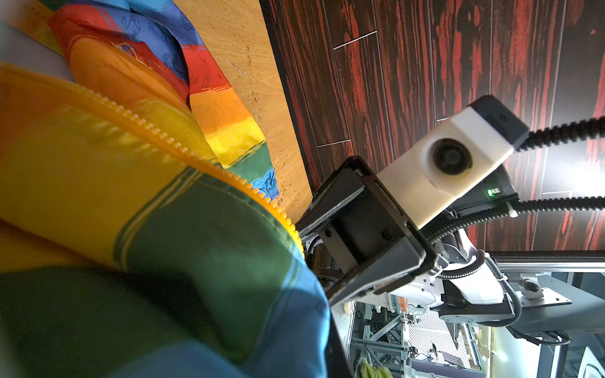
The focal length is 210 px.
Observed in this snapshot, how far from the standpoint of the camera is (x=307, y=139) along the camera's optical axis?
26.58 inches

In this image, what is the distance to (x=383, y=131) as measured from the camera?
59.3cm

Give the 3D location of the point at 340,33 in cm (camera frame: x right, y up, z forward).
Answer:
(7.3, 37.4, 53.2)

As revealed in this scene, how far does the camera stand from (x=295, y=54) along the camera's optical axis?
58.6 cm

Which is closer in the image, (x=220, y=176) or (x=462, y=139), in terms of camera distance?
(x=220, y=176)

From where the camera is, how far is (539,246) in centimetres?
59.3

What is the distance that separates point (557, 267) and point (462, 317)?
0.423m

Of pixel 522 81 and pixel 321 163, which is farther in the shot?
pixel 321 163

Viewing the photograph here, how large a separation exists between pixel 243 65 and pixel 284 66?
206mm

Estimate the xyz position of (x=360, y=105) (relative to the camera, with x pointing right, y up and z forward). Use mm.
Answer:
(136, 224, 585)

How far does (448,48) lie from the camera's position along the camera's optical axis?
477 millimetres

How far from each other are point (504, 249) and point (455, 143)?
2.395ft

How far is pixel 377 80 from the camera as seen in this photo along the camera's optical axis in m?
0.547

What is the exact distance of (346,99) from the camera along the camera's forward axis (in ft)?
1.934

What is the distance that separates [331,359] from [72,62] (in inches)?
10.40

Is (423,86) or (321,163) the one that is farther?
(321,163)

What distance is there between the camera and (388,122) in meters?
0.579

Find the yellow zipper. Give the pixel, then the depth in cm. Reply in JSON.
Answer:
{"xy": [157, 131], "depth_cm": 7.5}
